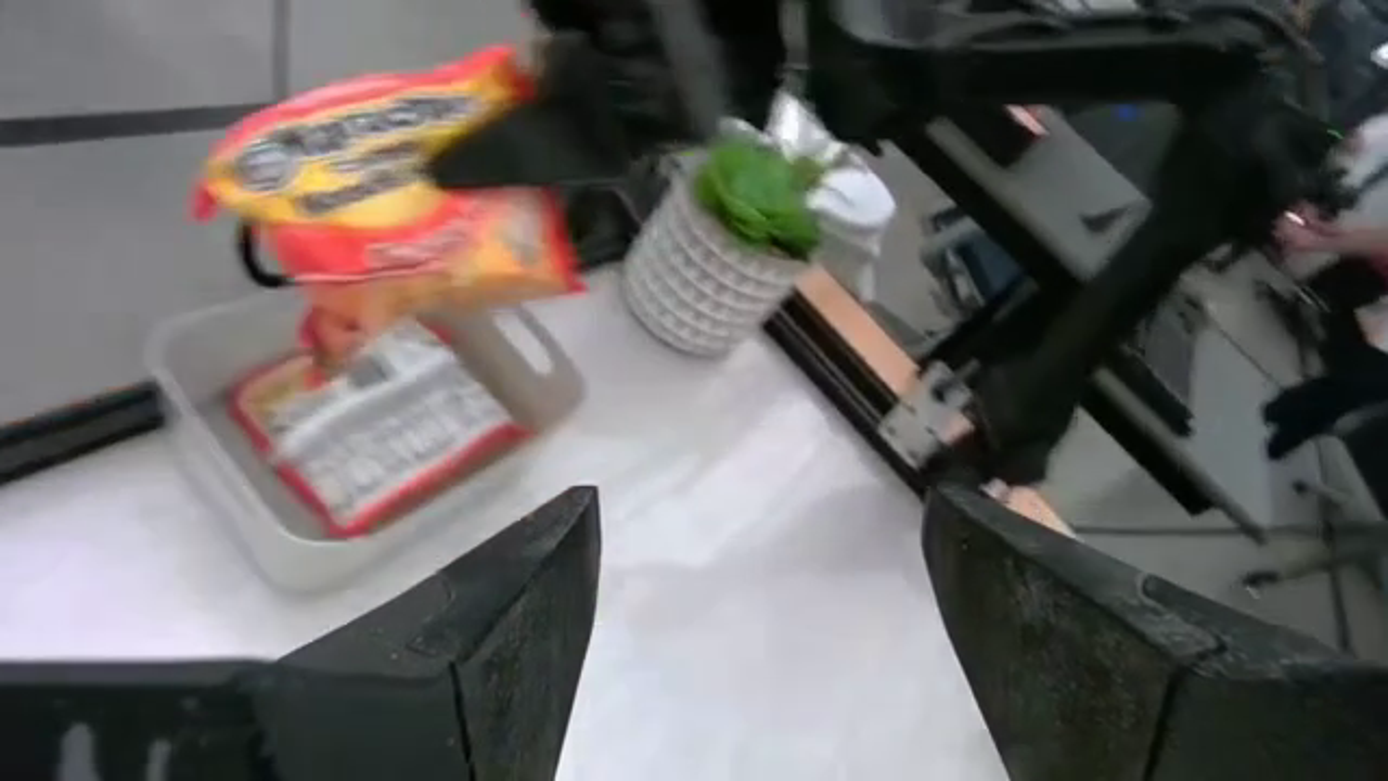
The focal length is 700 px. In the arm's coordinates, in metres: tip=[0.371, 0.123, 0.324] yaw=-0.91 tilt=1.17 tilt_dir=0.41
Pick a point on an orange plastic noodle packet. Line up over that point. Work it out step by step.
Orange plastic noodle packet: at (397, 248)
Going straight down, the gripper lands: below the picture
Gap right in the picture ~ -0.076 m
Gap up in the picture ~ 0.155 m
Picture right, in the arm's axes = (cos(yaw), sin(yaw)) = (cos(-0.91), sin(-0.91)) = (0.614, -0.790)
Picture up, in the arm's axes = (-sin(yaw), cos(yaw)) = (0.790, 0.614)
Move = gap right * picture right + gap up * picture up = -0.076 * (0.614, -0.790) + 0.155 * (0.790, 0.614) = (0.076, 0.155) m
Goal = tip + move = (0.371, 0.123) + (0.076, 0.155) = (0.447, 0.278) m
Length of the move = sqrt(0.076**2 + 0.155**2) = 0.173 m
Lined up before the move (within 0.02 m)? 0.173 >= 0.02, so no
